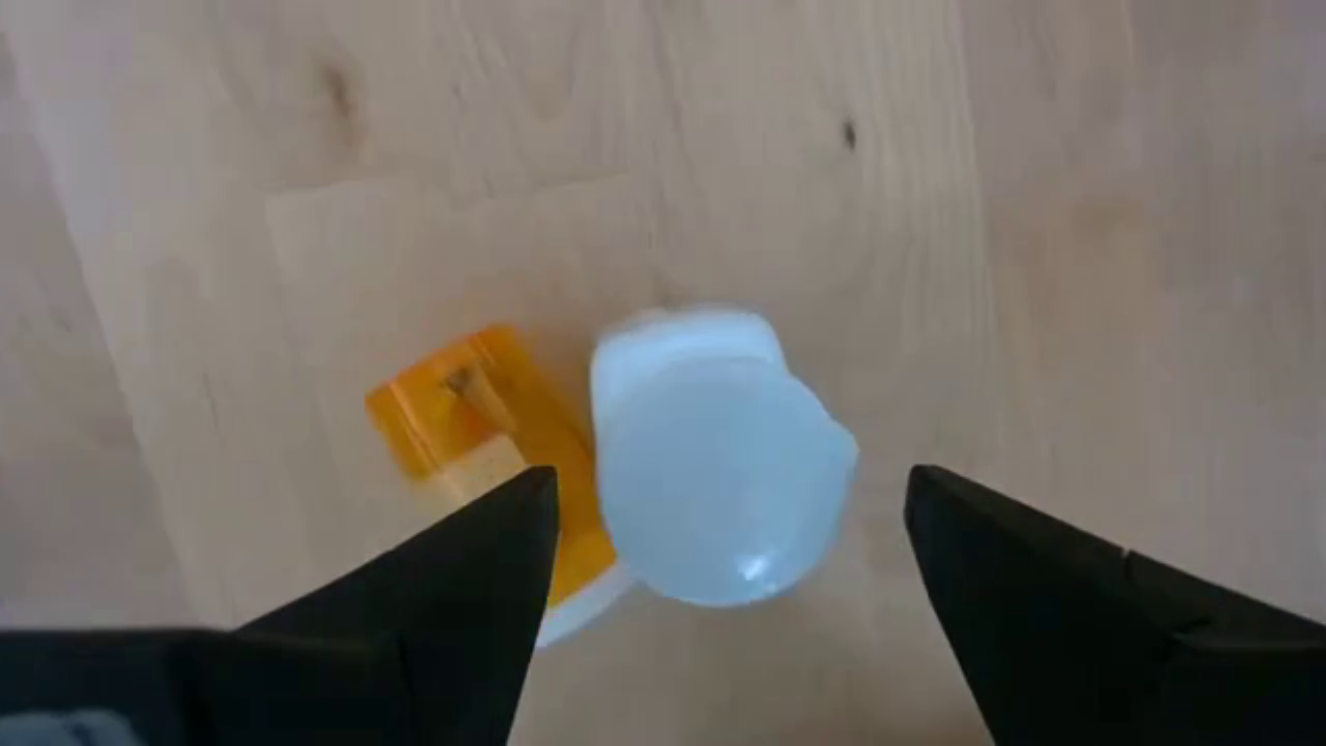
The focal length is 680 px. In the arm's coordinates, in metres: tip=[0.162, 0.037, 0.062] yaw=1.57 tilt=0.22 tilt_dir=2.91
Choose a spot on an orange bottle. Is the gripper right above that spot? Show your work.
Orange bottle: at (473, 436)
Spot straight below the gripper: (732, 491)
Error right in the picture ≈ -0.051 m
Error up in the picture ≈ 0.000 m
Picture right, in the arm's axes = (cos(yaw), sin(yaw)) = (cos(1.57), sin(1.57)) = (0.001, 1.000)
Picture up, in the arm's axes = (-sin(yaw), cos(yaw)) = (-1.000, 0.001)
Move = error right · picture right + error up · picture up = -0.051 · (0.001, 1.000) + 0.000 · (-1.000, 0.001) = (0.000, -0.051) m
Target = tip + move = (0.162, 0.037) + (0.000, -0.051) = (0.162, -0.014) m
Distance to move = √(0.000² + (-0.051)²) = 0.051 m
Lined up (within 0.02 m)? 0.051 ≥ 0.02, so no
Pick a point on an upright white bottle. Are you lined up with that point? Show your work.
Upright white bottle: at (715, 477)
Spot straight below the gripper: (732, 491)
Error right in the picture ≈ -0.004 m
Error up in the picture ≈ 0.003 m
Picture right, in the arm's axes = (cos(yaw), sin(yaw)) = (cos(1.57), sin(1.57)) = (0.001, 1.000)
Picture up, in the arm's axes = (-sin(yaw), cos(yaw)) = (-1.000, 0.001)
Move = error right · picture right + error up · picture up = -0.004 · (0.001, 1.000) + 0.003 · (-1.000, 0.001) = (-0.003, -0.004) m
Target = tip + move = (0.162, 0.037) + (-0.003, -0.004) = (0.159, 0.033) m
Distance to move = √((-0.003)² + (-0.004)²) = 0.005 m
Lined up (within 0.02 m)? 0.005 < 0.02, so yes
